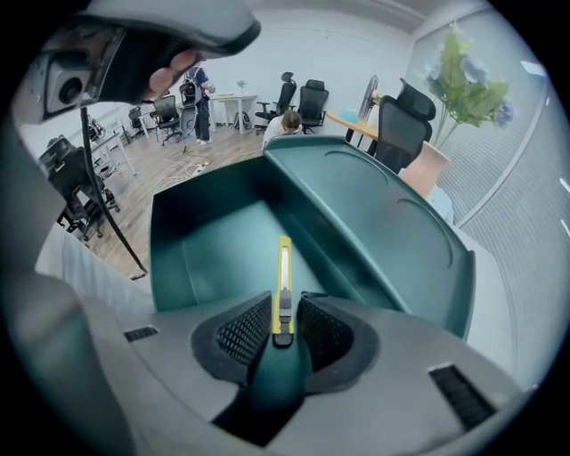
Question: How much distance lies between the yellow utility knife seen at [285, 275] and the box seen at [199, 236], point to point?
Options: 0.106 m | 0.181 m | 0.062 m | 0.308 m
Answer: 0.106 m

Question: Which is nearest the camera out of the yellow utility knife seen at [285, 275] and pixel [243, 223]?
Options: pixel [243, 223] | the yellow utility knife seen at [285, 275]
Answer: the yellow utility knife seen at [285, 275]

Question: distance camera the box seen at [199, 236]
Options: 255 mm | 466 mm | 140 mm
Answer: 140 mm

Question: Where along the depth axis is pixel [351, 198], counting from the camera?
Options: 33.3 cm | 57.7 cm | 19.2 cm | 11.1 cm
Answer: 11.1 cm

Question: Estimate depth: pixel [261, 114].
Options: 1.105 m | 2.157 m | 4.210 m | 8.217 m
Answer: 2.157 m

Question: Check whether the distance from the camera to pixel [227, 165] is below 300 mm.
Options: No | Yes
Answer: Yes

